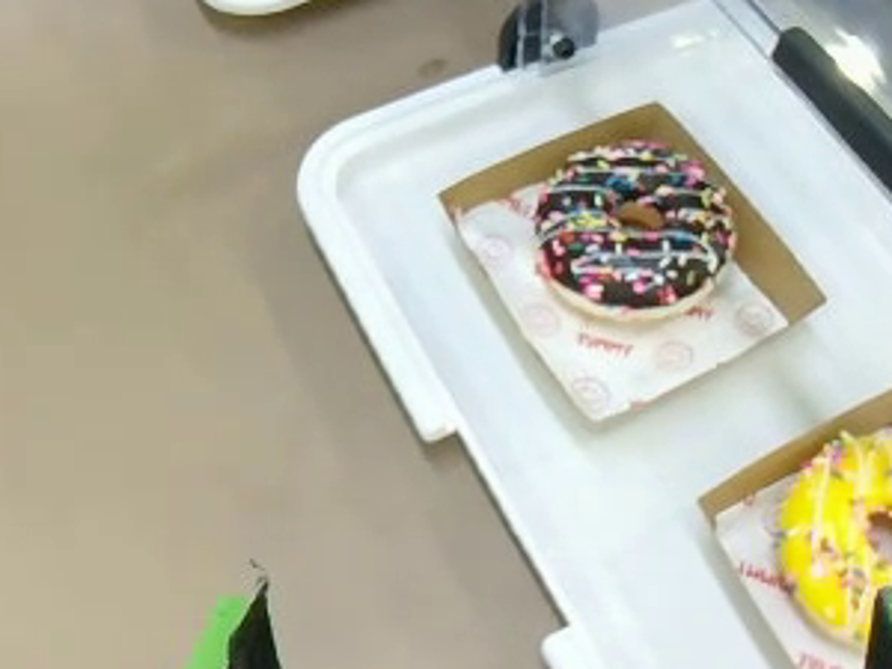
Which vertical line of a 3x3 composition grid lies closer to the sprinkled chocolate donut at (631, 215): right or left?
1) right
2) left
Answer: 1
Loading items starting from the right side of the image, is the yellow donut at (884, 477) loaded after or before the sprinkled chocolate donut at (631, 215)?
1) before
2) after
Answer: 1
